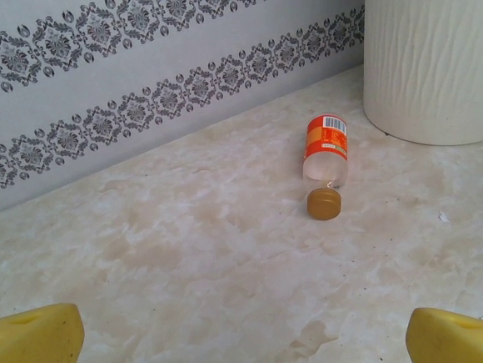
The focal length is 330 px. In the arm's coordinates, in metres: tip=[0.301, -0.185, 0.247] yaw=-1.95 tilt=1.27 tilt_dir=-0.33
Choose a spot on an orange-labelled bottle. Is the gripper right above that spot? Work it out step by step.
Orange-labelled bottle: at (325, 148)
Spot straight below the gripper: below the picture
Gap right in the picture ≈ 0.080 m
Gap up in the picture ≈ 0.304 m
Picture right, in the arm's axes = (cos(yaw), sin(yaw)) = (cos(-1.95), sin(-1.95)) = (-0.370, -0.929)
Picture up, in the arm's axes = (-sin(yaw), cos(yaw)) = (0.929, -0.370)
Move = gap right × picture right + gap up × picture up = 0.080 × (-0.370, -0.929) + 0.304 × (0.929, -0.370) = (0.253, -0.187) m
Target = tip + move = (0.301, -0.185) + (0.253, -0.187) = (0.554, -0.372) m
Length of the move = √(0.253² + (-0.187)²) = 0.315 m
Lined up (within 0.02 m)? 0.315 ≥ 0.02, so no
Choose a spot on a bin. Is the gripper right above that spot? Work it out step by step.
Bin: at (439, 67)
Spot straight below the gripper: below the picture
Gap right in the picture ≈ 0.222 m
Gap up in the picture ≈ 0.349 m
Picture right, in the arm's axes = (cos(yaw), sin(yaw)) = (cos(-1.95), sin(-1.95)) = (-0.370, -0.929)
Picture up, in the arm's axes = (-sin(yaw), cos(yaw)) = (0.929, -0.370)
Move = gap right × picture right + gap up × picture up = 0.222 × (-0.370, -0.929) + 0.349 × (0.929, -0.370) = (0.242, -0.335) m
Target = tip + move = (0.301, -0.185) + (0.242, -0.335) = (0.543, -0.520) m
Length of the move = √(0.242² + (-0.335)²) = 0.413 m
Lined up (within 0.02 m)? 0.413 ≥ 0.02, so no
